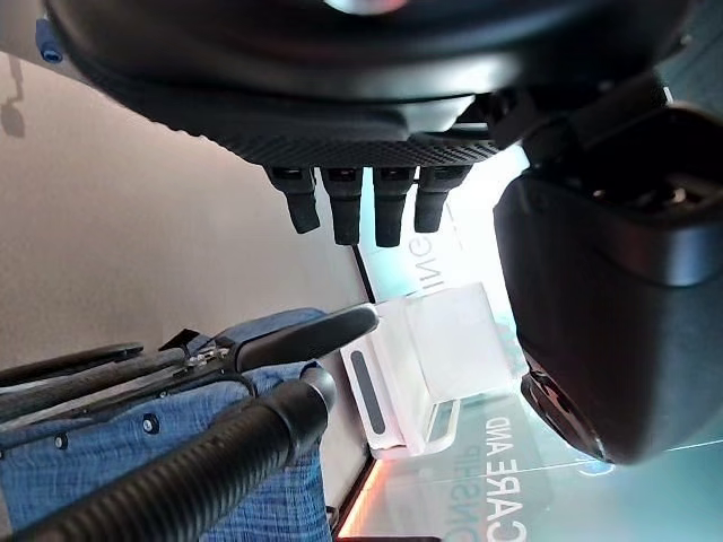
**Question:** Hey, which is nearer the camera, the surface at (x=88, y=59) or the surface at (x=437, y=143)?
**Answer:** surface at (x=88, y=59)

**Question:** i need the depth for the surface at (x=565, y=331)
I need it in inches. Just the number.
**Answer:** 2.7

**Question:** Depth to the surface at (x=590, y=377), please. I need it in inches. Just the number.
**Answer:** 2.7

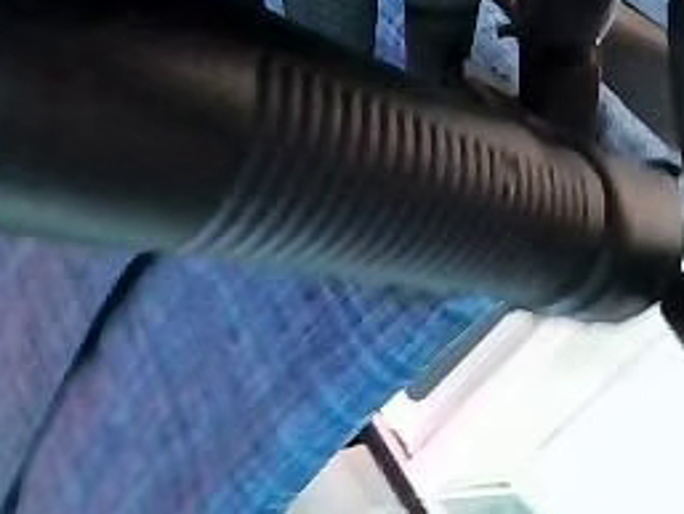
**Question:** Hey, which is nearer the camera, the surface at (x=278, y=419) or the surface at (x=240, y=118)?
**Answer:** surface at (x=240, y=118)

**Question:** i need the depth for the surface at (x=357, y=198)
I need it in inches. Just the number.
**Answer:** 2.8

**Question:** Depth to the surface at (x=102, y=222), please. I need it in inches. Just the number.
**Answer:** 2.4

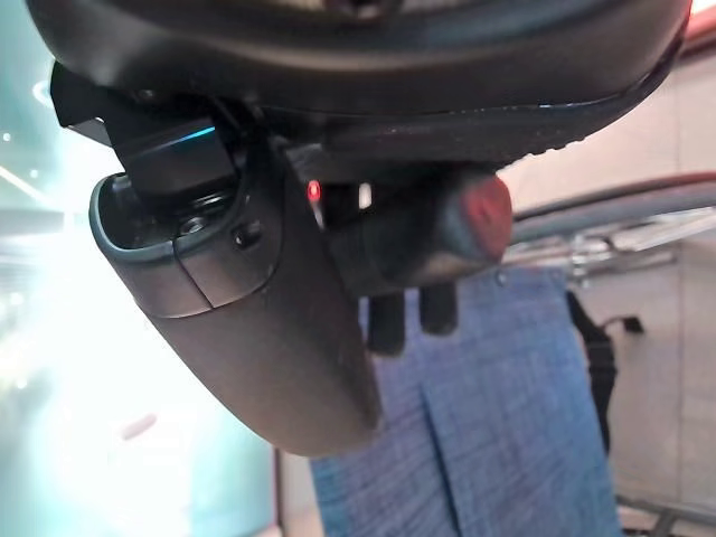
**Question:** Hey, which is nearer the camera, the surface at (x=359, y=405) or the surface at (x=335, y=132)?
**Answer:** surface at (x=335, y=132)

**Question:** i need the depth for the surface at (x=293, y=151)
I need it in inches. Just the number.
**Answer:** 2.7

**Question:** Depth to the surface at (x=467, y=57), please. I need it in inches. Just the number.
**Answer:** 1.7

